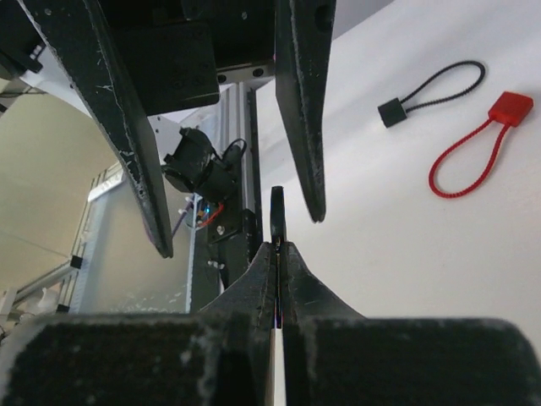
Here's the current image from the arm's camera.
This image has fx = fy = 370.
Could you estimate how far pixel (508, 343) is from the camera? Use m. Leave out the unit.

0.032

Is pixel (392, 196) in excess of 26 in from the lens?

no

